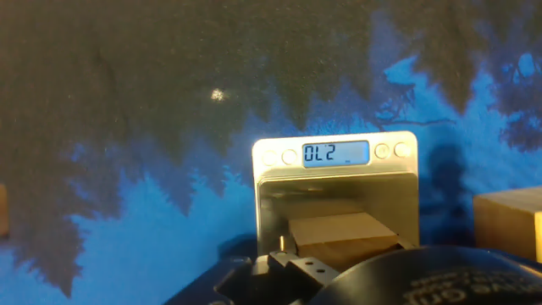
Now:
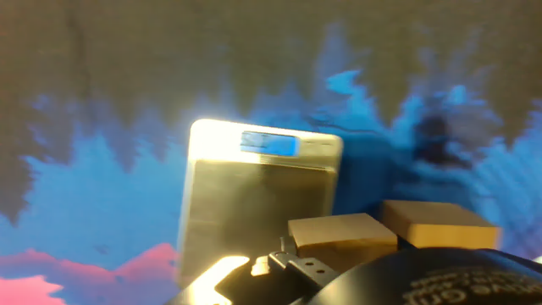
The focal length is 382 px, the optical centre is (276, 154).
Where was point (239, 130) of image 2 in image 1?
[299, 144]
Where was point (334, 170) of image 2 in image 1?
[414, 172]
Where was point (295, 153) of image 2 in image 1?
[368, 160]
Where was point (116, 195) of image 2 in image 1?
[175, 242]
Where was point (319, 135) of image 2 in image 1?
[391, 135]
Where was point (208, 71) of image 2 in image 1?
[255, 87]
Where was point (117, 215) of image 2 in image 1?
[179, 266]
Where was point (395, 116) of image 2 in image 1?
[466, 99]
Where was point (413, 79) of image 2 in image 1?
[477, 55]
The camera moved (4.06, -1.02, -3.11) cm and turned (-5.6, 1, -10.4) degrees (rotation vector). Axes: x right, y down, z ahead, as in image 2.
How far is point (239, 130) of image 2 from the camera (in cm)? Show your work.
Same point in image 1: (299, 144)
Lens distortion: small
With the camera's turn undone = (299, 144) rotated by (5.6, -1, 10.4) degrees = (297, 110)
Shift in x = 297 - 239 = 58 px
Pixels from centre = 297 - 276 = 21 px
Depth = (focal length * move right - pixels from centre * move ahead) / shift = (382 * 4.06 - 21 * (-3.11)) / 58 = (1550.92 - (-65.31)) / 58 = 1616.23 / 58 = 27.9 cm
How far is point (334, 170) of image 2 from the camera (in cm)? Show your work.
Same point in image 1: (414, 172)
Lens distortion: small
With the camera's turn undone = (414, 172) rotated by (5.6, -1, 10.4) degrees = (404, 159)
Shift in x = 404 - 334 = 70 px
Pixels from centre = 404 - 276 = 128 px
Depth = (focal length * move right - pixels from centre * move ahead) / shift = (382 * 4.06 - 128 * (-3.11)) / 70 = (1550.92 - (-398.08)) / 70 = 1949 / 70 = 27.8 cm
